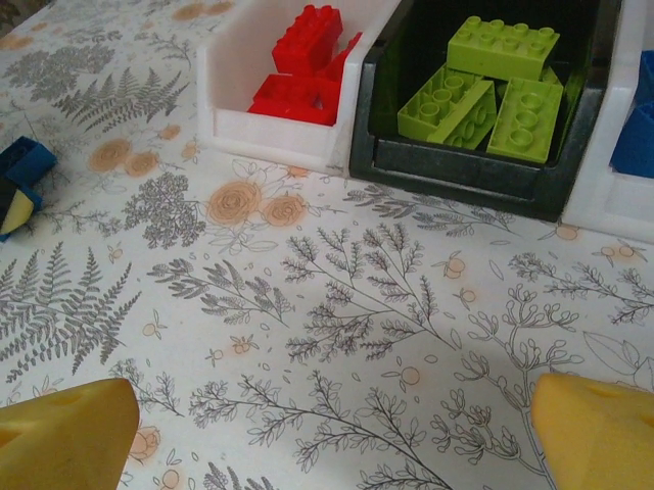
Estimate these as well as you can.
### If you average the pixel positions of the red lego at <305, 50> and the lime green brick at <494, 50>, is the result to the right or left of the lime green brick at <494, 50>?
left

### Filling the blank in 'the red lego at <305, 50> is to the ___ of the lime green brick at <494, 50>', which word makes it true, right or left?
left

